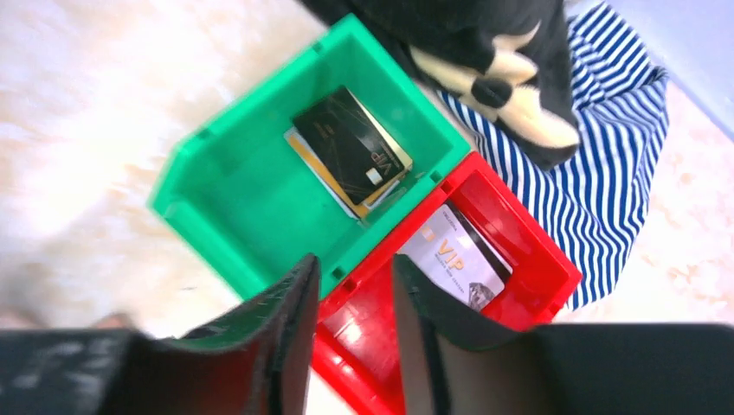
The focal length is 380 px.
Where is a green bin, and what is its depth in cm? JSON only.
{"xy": [243, 201], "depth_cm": 28.5}
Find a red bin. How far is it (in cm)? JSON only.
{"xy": [355, 362], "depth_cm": 26.5}
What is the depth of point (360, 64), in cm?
25.8
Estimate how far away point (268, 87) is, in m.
0.227
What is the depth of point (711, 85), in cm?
40.8
